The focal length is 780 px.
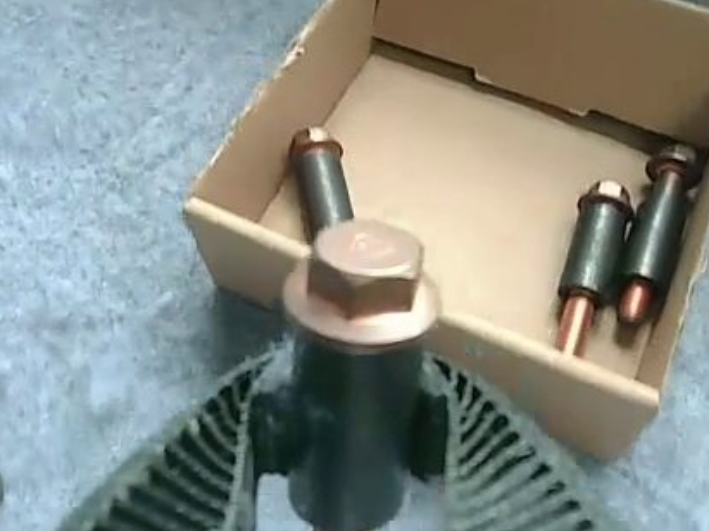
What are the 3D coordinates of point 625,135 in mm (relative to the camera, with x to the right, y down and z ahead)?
(110, -53, 308)

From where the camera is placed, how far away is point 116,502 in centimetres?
9.1

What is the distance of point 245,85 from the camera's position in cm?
33.4

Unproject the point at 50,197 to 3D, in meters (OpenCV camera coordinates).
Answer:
(-0.117, -0.027, 0.309)

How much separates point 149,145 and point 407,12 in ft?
0.392

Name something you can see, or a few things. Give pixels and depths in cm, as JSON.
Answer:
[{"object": "box", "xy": [556, 9], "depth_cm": 29.0}]

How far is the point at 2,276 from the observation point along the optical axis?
293mm

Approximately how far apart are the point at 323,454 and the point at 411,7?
24.7 cm

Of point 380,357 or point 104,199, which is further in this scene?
point 104,199

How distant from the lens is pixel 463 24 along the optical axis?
0.311 metres

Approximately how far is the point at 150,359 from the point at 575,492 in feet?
0.673

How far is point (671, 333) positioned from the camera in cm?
22.3

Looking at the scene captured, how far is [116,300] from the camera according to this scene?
0.936ft

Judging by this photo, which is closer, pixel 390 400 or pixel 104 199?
pixel 390 400

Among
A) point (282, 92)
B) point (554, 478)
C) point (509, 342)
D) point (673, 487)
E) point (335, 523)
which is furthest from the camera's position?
point (282, 92)

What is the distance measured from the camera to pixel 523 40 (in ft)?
0.993

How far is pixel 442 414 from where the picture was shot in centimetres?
11.0

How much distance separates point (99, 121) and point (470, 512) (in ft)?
0.917
